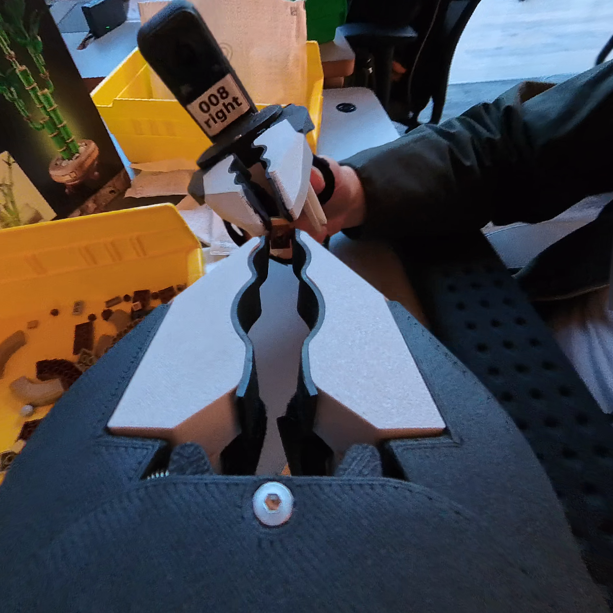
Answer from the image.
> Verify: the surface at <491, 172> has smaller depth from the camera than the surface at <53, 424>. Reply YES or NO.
NO.
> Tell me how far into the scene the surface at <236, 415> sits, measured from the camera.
74 millimeters from the camera.
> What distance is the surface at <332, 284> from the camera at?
Approximately 103 millimeters.
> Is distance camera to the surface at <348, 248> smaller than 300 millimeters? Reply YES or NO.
NO.
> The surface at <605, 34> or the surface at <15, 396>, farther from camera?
It's the surface at <605, 34>.
